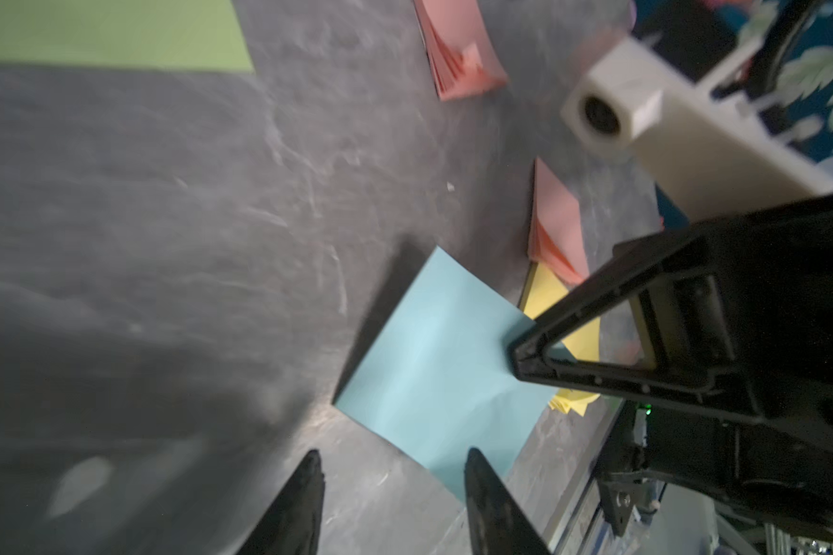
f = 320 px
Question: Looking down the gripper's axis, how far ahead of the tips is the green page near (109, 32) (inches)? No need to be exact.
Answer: Approximately 2 in.

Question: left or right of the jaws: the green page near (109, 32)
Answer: That's left.

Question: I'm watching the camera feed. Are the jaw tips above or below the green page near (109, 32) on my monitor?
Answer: The jaw tips appear below the green page near (109, 32) in the image.

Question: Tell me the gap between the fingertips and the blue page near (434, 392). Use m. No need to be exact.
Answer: Close to 0.04 m.

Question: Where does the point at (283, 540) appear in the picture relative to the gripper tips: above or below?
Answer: In the picture, the point at (283, 540) is below the gripper tips.

